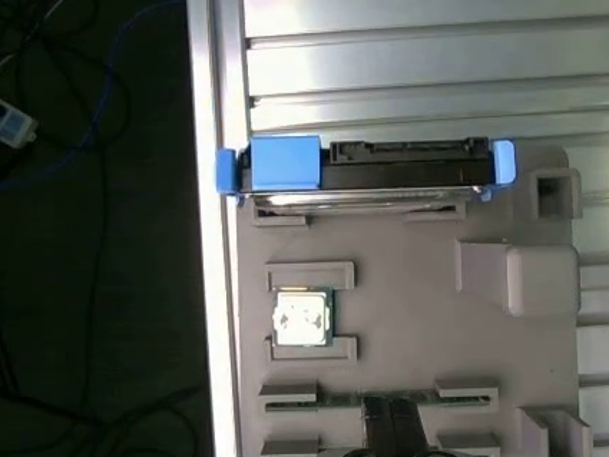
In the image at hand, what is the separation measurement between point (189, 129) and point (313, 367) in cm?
94.3

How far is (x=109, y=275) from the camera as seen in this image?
123.6 cm

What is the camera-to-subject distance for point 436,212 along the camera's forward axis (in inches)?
12.86

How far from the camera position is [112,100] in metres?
1.234

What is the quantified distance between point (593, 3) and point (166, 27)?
103.3 cm

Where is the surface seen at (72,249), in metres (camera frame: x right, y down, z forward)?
(-0.493, 0.045, 1.239)

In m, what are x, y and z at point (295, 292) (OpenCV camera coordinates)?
(-0.005, 0.040, 0.357)

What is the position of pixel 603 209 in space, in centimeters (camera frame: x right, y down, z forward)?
(19.9, -1.2, 36.3)

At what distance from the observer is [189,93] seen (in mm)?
1224

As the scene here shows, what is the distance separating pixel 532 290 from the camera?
0.223m

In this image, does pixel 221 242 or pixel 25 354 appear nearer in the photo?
pixel 221 242

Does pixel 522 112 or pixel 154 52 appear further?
pixel 154 52

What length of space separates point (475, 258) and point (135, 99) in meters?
1.065

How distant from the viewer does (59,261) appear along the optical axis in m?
1.241

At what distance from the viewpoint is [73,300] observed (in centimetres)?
124.0

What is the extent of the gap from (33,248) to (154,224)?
262 mm

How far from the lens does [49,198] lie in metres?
1.241

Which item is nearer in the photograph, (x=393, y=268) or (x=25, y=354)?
(x=393, y=268)

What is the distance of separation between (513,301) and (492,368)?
153mm

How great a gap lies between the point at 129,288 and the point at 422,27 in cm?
100.8

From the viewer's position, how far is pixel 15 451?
1254mm
